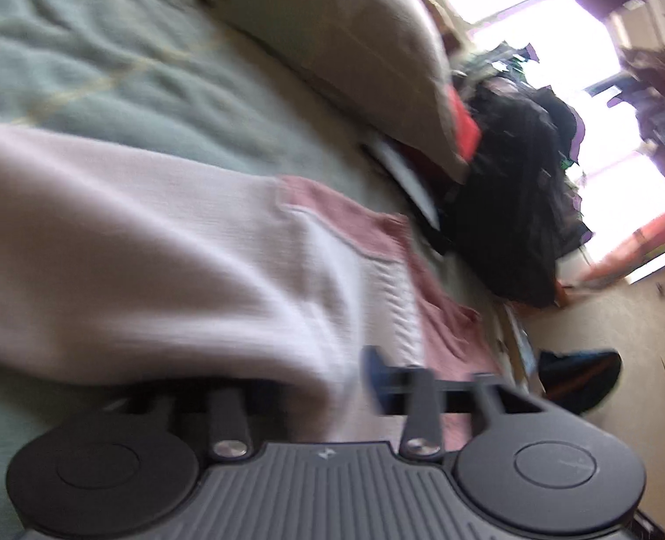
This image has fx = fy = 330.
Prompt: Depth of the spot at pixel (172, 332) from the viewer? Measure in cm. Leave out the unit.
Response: 8.5

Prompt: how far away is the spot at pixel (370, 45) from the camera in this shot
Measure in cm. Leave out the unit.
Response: 33.8

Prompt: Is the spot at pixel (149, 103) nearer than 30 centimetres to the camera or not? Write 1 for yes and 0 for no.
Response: 1

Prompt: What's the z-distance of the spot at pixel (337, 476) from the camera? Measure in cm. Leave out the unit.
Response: 5.2

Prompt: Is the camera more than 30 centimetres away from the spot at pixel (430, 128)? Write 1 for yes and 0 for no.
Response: 1

